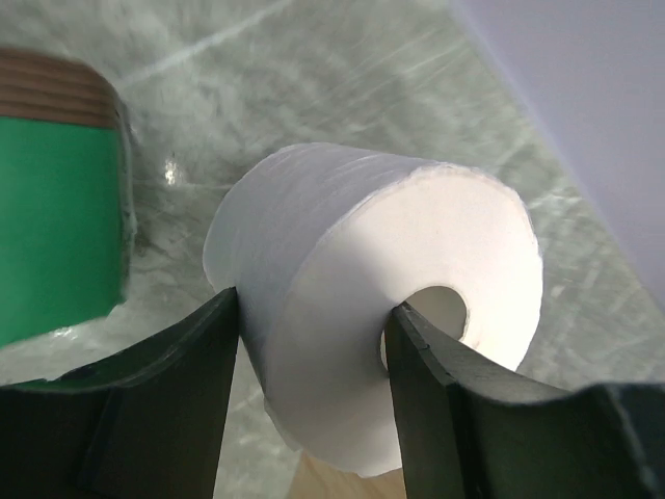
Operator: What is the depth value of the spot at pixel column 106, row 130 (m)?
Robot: 0.170 metres.
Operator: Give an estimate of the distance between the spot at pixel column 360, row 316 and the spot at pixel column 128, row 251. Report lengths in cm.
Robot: 15.1 centimetres.
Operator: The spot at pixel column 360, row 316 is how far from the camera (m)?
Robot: 0.125 metres.
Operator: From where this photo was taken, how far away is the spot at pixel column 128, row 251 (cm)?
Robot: 21.7 centimetres.
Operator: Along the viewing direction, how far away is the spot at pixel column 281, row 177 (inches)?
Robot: 6.5 inches.
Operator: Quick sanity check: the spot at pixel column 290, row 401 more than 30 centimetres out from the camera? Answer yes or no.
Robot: No.
